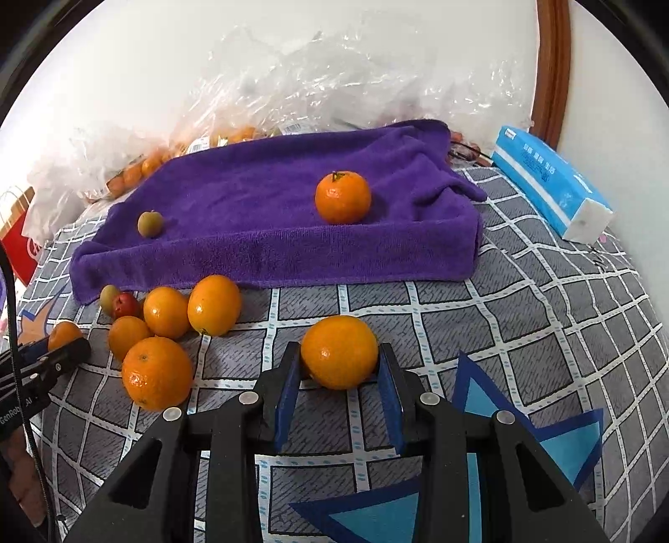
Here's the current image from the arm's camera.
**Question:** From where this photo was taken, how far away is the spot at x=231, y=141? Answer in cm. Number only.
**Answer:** 30.9

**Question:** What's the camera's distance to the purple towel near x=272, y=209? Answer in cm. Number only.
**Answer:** 21.6

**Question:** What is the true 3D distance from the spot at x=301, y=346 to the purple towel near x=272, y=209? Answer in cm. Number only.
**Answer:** 14.7

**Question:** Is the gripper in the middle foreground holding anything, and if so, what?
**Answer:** It has an orange fruit between the tips of its two jaws, though it's not clear whether they are gripping it.

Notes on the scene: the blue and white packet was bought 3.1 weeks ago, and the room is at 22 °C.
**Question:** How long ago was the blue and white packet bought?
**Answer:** 3.1 weeks ago

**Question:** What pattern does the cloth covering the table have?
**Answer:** It has a grid of pale lines over grey, with some blue star-like shapes.

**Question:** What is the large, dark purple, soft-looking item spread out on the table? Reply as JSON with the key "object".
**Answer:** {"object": "towel"}

